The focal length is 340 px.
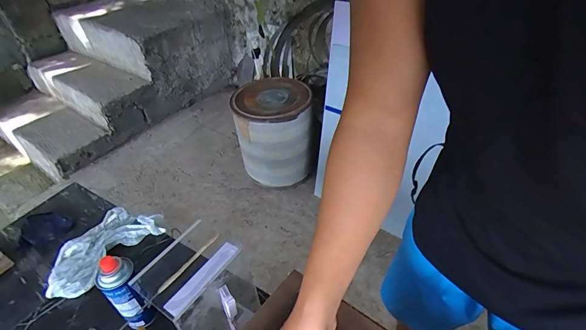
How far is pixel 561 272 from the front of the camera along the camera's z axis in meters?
0.412

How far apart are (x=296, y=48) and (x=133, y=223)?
157.4cm

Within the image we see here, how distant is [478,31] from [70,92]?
2459 mm

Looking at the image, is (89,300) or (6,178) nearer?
(89,300)

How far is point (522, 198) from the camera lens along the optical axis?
0.335m

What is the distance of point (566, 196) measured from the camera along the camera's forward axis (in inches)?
11.30

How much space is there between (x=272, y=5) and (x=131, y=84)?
1022 millimetres

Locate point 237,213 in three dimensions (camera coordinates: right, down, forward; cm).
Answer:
(-27.7, 24.1, 169.1)

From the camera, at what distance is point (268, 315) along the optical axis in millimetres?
505

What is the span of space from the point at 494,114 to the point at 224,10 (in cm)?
252.7

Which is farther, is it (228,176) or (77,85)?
(77,85)

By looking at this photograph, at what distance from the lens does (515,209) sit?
36.1 cm

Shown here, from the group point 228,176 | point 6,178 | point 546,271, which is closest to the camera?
point 546,271

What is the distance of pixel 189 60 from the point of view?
238.4 centimetres

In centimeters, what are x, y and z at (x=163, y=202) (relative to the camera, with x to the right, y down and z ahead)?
(-67.5, 19.8, 176.4)

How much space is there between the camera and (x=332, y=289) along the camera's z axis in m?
0.392

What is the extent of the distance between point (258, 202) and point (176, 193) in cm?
46.5

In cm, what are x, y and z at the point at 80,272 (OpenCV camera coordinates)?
(-48.8, 24.6, 77.7)

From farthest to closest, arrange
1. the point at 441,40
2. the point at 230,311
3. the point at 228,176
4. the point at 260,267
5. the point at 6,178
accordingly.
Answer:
1. the point at 6,178
2. the point at 228,176
3. the point at 260,267
4. the point at 230,311
5. the point at 441,40

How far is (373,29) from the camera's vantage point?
31.6cm

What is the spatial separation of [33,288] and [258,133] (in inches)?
39.02

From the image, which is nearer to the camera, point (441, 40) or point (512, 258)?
point (441, 40)

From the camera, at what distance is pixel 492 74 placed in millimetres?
266
